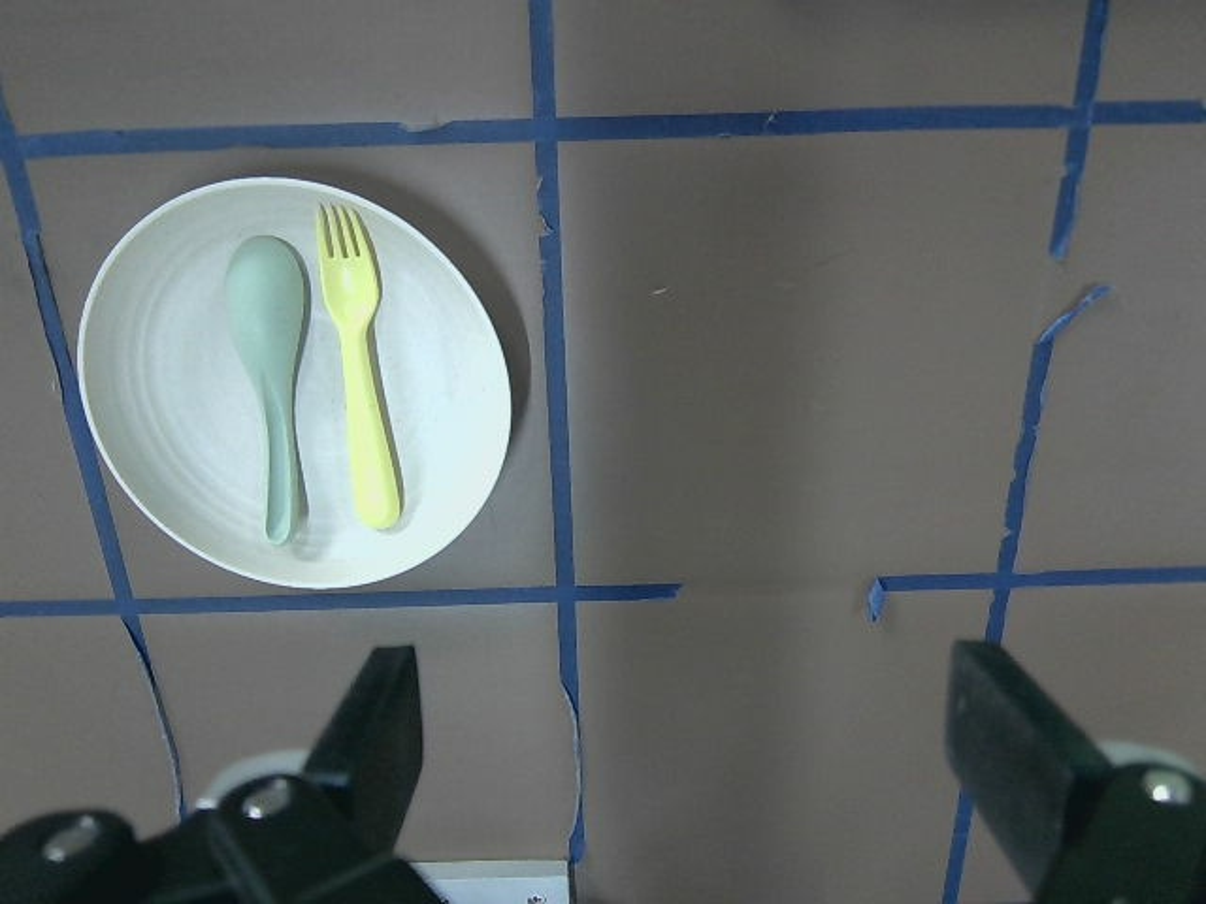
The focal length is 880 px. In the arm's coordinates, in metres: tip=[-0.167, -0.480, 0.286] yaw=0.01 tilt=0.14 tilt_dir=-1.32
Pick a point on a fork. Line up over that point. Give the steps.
Fork: pixel (358, 377)
Where the gripper would land: (634, 332)
Error right in the image: about -0.132 m
Error up in the image: about -0.018 m
Image right, in the arm's axes = (cos(yaw), sin(yaw)) = (cos(0.01), sin(0.01)) = (1.000, 0.010)
Image up, in the arm's axes = (-sin(yaw), cos(yaw)) = (-0.010, 1.000)
Move = error right * image right + error up * image up = -0.132 * (1.000, 0.010) + (-0.018) * (-0.010, 1.000) = (-0.132, -0.019) m
New position = tip + move = (-0.167, -0.480) + (-0.132, -0.019) = (-0.299, -0.499) m
Distance to move = sqrt((-0.132)^2 + (-0.019)^2) = 0.133 m
Lined up before moving (within 0.02 m)? 0.133 >= 0.02, so no
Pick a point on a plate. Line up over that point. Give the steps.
Plate: pixel (187, 377)
Where the gripper would land: (634, 332)
Error right in the image: about -0.217 m
Error up in the image: about -0.018 m
Image right, in the arm's axes = (cos(yaw), sin(yaw)) = (cos(0.01), sin(0.01)) = (1.000, 0.010)
Image up, in the arm's axes = (-sin(yaw), cos(yaw)) = (-0.010, 1.000)
Move = error right * image right + error up * image up = -0.217 * (1.000, 0.010) + (-0.018) * (-0.010, 1.000) = (-0.217, -0.020) m
New position = tip + move = (-0.167, -0.480) + (-0.217, -0.020) = (-0.384, -0.500) m
Distance to move = sqrt((-0.217)^2 + (-0.020)^2) = 0.218 m
Lined up before moving (within 0.02 m)? 0.218 >= 0.02, so no
